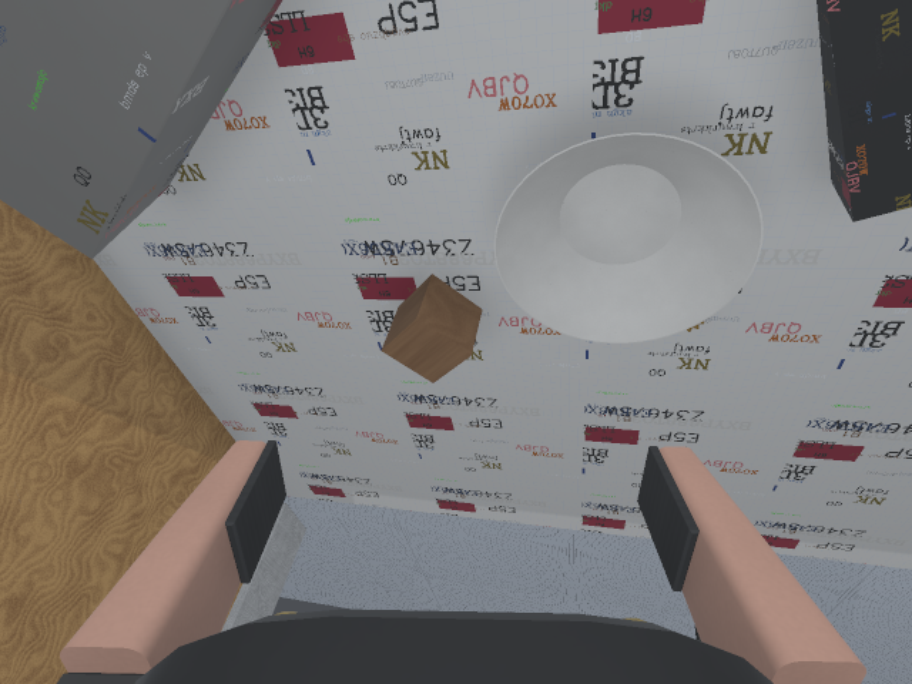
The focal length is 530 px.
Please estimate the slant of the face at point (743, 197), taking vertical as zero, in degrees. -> 36°
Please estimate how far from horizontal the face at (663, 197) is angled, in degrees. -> 0°
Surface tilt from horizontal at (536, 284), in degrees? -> 48°
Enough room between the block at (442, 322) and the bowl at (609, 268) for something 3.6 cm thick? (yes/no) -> yes
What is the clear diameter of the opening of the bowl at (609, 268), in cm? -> 15.1 cm
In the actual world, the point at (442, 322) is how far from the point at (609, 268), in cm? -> 12.6 cm
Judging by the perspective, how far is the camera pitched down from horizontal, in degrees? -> 42°
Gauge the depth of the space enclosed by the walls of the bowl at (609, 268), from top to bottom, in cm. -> 4.0 cm
